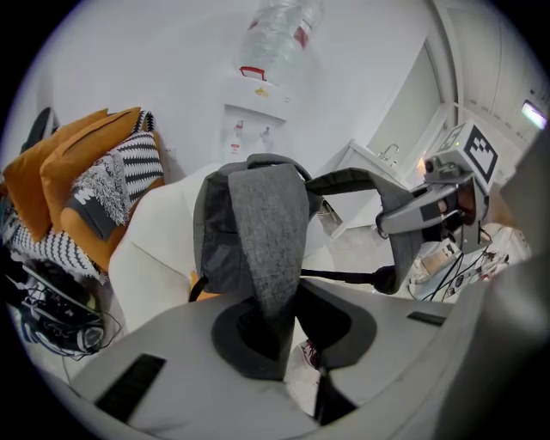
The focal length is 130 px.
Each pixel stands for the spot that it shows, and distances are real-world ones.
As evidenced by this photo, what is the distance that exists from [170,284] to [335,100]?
1327 millimetres

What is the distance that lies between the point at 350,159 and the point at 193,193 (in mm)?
1170

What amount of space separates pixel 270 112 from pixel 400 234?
21.19 inches

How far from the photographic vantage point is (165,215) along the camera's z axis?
34.6 centimetres

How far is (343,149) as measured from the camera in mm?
1018

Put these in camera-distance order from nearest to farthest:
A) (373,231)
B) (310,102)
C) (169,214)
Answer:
1. (169,214)
2. (310,102)
3. (373,231)

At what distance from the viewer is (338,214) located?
1.180 metres

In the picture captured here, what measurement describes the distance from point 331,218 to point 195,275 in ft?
4.412

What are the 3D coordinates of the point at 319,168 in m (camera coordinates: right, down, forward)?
(0.323, -0.429, 1.092)

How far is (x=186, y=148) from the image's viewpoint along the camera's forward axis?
24.59 inches

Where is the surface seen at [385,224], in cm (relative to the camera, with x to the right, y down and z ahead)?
(12.8, 1.1, 13.8)

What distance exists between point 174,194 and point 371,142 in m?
1.569

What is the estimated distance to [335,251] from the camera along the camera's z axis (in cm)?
112.9

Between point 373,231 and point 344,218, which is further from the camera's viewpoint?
point 373,231

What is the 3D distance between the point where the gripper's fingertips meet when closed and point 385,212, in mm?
140

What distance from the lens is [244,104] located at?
360 mm

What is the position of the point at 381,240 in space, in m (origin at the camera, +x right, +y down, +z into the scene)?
(1.423, 0.349, 1.583)

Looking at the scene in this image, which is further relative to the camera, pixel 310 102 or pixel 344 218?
pixel 344 218

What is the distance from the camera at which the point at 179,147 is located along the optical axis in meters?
0.600

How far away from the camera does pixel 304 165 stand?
102.5 cm

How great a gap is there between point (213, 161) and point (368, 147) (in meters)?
1.370

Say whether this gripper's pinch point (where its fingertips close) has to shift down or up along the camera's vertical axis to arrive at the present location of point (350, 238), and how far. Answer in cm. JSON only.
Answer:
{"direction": "down", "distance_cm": 19.3}

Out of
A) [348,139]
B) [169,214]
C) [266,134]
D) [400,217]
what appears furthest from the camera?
[348,139]

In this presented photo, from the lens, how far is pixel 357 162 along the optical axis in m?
0.951

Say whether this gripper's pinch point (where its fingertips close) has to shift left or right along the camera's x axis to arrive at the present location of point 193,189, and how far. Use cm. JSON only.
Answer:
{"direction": "left", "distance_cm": 33.2}

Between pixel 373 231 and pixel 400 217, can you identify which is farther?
pixel 373 231

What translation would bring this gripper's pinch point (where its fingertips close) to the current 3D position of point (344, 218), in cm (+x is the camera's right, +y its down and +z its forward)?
(55.5, -2.9, 101.6)
